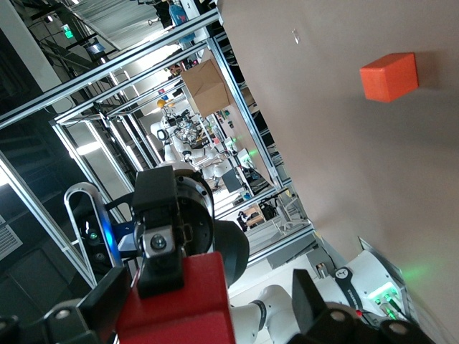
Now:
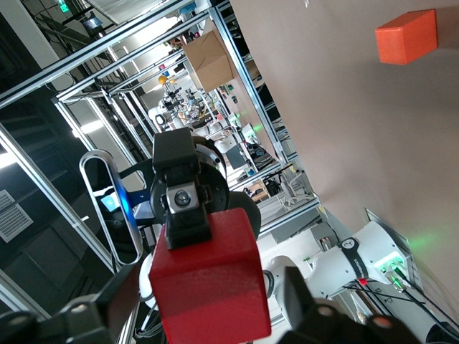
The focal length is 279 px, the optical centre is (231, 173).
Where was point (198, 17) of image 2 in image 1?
[196, 46]
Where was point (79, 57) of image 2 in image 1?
[80, 82]
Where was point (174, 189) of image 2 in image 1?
[151, 233]
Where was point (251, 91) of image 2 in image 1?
[246, 117]
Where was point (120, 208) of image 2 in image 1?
[103, 242]
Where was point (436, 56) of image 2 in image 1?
[417, 95]
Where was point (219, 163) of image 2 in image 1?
[206, 195]
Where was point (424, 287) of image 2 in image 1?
[420, 319]
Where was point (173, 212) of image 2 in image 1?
[148, 256]
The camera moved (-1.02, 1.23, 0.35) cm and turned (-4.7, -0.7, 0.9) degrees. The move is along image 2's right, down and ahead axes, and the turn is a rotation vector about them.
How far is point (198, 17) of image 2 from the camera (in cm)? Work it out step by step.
Match in image 1: (196, 46)
Lens distortion: small
Without the rotation = (196, 46) rotated by (4.7, 0.7, -0.9) degrees = (196, 18)
Shift in x = 196 - 198 = -2 px, too small to triangulate
Depth: about 202.1 cm
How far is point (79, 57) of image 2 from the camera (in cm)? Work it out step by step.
Match in image 1: (80, 82)
Lens distortion: small
Without the rotation = (80, 82) rotated by (4.7, 0.7, -0.9) degrees = (78, 59)
Shift in y = 59 - 57 = 2 px, too small to triangulate
Depth: about 125.4 cm
